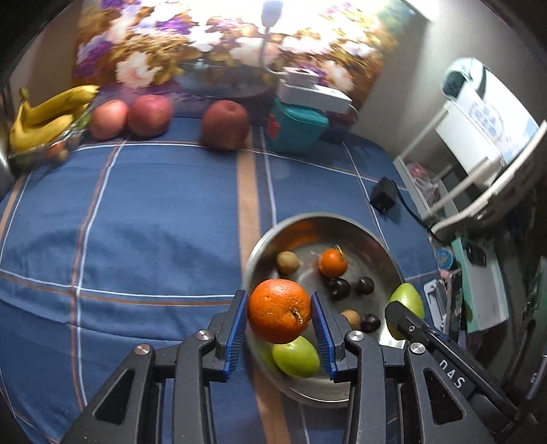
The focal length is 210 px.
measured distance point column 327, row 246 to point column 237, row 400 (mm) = 218
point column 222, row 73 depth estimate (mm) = 257
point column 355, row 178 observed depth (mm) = 382
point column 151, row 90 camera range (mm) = 242
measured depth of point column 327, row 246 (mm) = 277
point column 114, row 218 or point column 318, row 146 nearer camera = point column 114, row 218
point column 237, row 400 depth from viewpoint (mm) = 161
